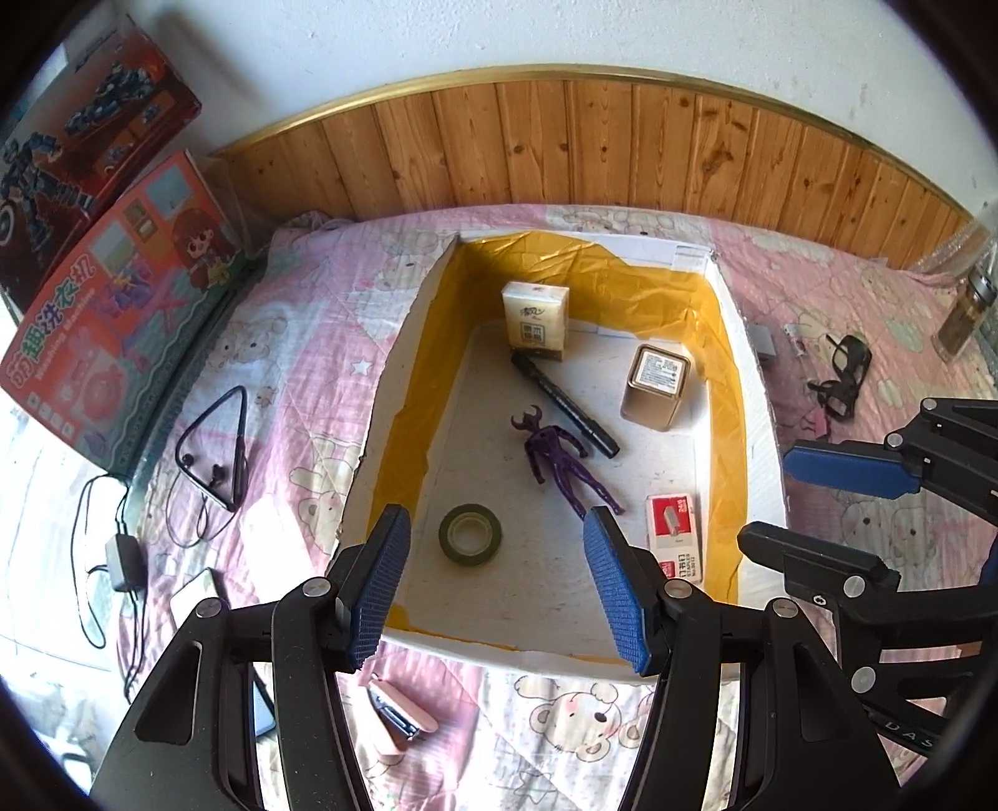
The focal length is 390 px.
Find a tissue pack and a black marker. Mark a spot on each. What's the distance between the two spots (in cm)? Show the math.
Tissue pack: pixel (536, 317), depth ≈ 32.5 cm
Black marker: pixel (565, 405), depth ≈ 32.4 cm
Offset in the image plane ≈ 8.0 cm
Depth offset = 32.5 − 32.4 = 0.1 cm
Total distance = √(offset in the image plane² + depth offset²) = √(8.0² + 0.1²) = 8.0 cm
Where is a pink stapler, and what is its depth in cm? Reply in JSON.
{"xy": [399, 718], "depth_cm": 19.8}
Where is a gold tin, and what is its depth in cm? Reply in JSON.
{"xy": [654, 385], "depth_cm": 28.1}
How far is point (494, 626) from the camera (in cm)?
24.6
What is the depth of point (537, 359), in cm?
37.0
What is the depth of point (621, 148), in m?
0.43
